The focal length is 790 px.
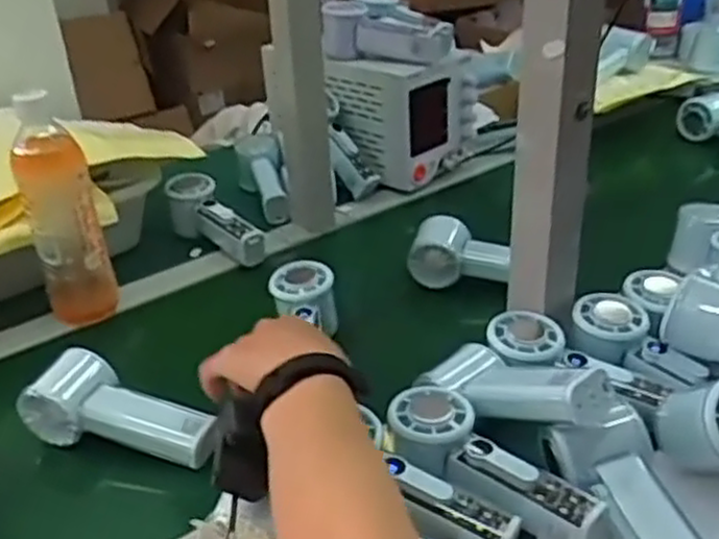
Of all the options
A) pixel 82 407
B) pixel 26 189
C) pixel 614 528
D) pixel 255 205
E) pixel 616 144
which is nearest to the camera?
pixel 614 528

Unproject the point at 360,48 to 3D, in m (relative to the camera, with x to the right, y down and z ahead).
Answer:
(0.001, -0.265, 0.955)

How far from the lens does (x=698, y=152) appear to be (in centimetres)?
112.4

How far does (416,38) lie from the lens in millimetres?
917

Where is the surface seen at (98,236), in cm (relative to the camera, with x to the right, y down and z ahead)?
(-24.2, -3.1, 72.7)

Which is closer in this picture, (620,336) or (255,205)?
(620,336)

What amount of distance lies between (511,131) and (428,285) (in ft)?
1.27

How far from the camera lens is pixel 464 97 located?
1002mm

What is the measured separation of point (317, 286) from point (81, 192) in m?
0.23

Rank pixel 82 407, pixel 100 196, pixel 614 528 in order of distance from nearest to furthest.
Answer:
pixel 614 528 → pixel 82 407 → pixel 100 196

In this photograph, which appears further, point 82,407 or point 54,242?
point 54,242

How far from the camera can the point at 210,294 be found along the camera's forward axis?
2.860 feet

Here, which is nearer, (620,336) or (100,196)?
(620,336)

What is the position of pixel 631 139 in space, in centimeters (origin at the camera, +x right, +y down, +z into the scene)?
(42.7, -20.4, 125.5)

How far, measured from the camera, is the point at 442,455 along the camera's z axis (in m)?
0.51

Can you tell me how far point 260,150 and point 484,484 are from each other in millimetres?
607

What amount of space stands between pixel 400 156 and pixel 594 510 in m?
0.58

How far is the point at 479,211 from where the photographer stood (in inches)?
41.38

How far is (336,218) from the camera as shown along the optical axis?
941 mm

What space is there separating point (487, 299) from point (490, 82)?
44.7cm

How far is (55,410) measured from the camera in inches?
23.02

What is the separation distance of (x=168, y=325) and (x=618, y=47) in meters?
0.78

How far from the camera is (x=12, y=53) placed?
95.4cm
